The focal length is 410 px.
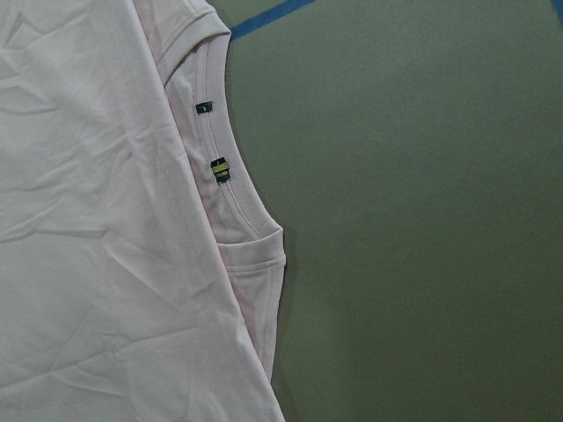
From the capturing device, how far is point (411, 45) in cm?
27.0

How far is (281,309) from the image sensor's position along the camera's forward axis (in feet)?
0.934

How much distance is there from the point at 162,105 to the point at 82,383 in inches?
9.03

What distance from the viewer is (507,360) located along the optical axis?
0.246 metres

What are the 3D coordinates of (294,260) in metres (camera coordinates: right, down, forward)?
(0.008, 0.036, 0.284)

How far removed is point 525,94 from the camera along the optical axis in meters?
0.250

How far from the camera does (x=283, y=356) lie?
28.2 centimetres

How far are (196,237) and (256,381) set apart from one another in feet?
0.363

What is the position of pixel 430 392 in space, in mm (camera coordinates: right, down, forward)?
(93, 115, 256)

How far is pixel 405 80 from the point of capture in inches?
10.60

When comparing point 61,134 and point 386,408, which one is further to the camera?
point 61,134

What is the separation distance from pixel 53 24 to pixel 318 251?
30.0cm

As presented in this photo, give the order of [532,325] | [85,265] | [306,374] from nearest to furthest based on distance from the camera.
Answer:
[532,325] < [306,374] < [85,265]

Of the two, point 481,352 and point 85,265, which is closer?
point 481,352

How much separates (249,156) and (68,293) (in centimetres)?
18.7

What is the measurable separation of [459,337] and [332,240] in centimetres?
9.9

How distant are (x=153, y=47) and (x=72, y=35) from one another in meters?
0.082

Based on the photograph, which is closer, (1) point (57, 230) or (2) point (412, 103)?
(2) point (412, 103)

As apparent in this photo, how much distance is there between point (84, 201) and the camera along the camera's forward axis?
33.0 centimetres

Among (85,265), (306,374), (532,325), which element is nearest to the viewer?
(532,325)

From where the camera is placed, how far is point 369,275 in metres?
0.270

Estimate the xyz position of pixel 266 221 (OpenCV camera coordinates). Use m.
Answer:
(-0.011, 0.008, 0.289)

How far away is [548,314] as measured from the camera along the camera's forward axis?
241 mm
